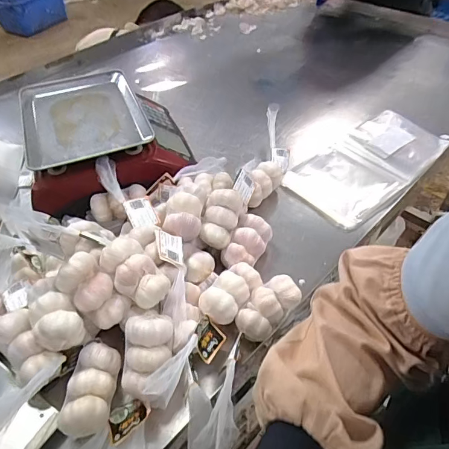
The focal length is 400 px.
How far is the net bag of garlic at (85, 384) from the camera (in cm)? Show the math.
Edge pixels: (102, 342), (75, 439)
Actual span ≈ 13.6 cm
Span in pixels = √((102 − 75)² + (439 − 342)²) = 101 px
Distance = focal length × actual span / span in pixels = 400 × 13.6 / 101 = 53.9 cm
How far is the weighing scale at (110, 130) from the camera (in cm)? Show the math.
Edge pixels: (25, 160), (181, 132)
Actual span ≈ 34.3 cm
Span in pixels = √((181 − 25)² + (160 − 132)²) = 158 px
Distance = focal length × actual span / span in pixels = 400 × 34.3 / 158 = 86.8 cm
